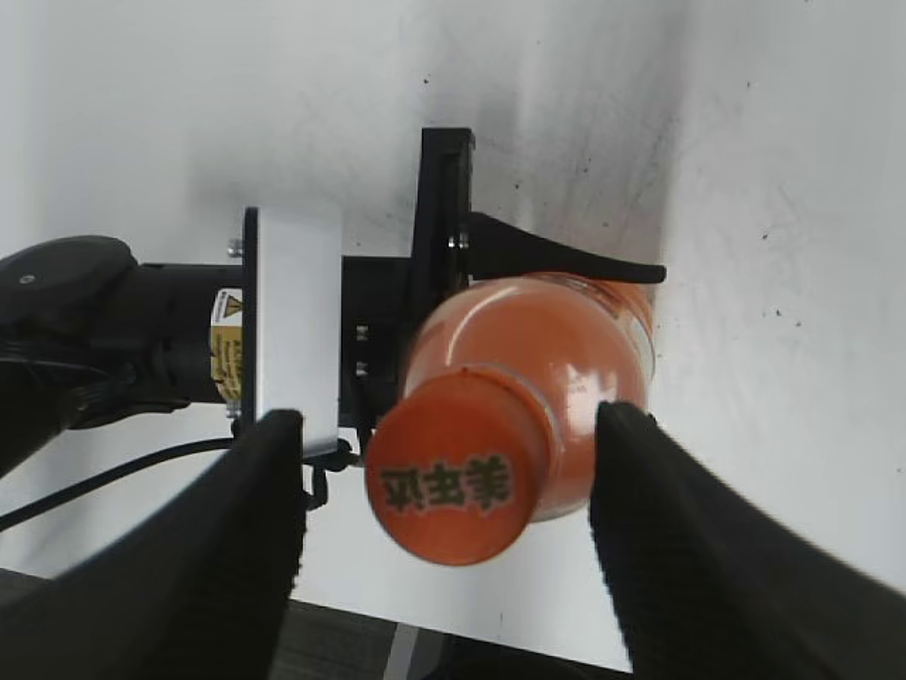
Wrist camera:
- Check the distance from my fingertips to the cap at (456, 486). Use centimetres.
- 1.1 centimetres
